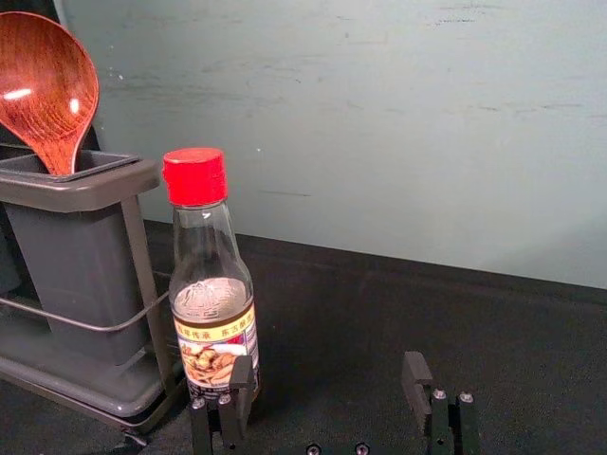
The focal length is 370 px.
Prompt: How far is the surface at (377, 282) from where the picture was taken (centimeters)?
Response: 38.8 cm

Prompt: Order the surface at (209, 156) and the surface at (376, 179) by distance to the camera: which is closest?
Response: the surface at (209, 156)

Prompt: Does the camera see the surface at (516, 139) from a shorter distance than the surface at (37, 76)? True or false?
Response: false

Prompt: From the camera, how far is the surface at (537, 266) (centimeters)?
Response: 67.5 cm

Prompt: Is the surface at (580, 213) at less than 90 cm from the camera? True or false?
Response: true

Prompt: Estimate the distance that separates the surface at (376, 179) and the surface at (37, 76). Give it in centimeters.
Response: 57.6 cm

